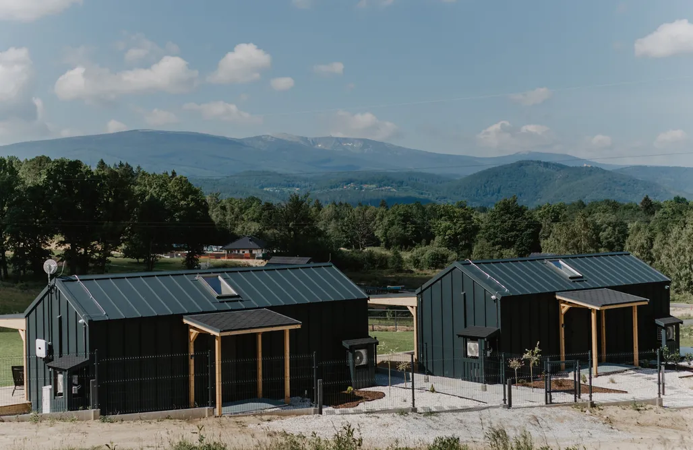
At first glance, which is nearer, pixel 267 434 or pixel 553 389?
pixel 267 434

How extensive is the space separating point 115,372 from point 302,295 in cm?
641

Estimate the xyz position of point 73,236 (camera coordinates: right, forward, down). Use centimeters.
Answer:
(-2369, 6656, 97)

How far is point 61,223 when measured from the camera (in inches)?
2603

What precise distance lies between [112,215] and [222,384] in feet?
168

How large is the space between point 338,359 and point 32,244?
4988cm

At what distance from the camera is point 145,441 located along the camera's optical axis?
16219 mm

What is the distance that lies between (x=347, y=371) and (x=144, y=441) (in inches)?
376

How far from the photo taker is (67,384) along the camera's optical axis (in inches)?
789

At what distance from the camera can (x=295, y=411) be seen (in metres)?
20.6

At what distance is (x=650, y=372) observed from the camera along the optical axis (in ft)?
88.6

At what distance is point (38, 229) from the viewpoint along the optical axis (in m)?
65.6

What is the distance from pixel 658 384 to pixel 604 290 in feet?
21.0

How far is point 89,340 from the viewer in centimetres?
1989

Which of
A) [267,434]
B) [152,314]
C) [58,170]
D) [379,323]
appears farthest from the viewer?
[58,170]

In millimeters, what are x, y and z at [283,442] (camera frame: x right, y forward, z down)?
(-1306, 15875, 4518)

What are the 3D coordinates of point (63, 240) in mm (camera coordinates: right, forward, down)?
(-25005, 67750, 1401)

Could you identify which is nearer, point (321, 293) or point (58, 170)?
point (321, 293)

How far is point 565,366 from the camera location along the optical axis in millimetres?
27234

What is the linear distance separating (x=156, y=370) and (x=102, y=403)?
1645 millimetres

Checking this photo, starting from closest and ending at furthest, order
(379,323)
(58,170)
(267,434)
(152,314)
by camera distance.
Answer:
(267,434) < (152,314) < (379,323) < (58,170)

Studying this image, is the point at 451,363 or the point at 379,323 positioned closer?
the point at 451,363

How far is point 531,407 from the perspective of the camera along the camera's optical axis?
21.2 m
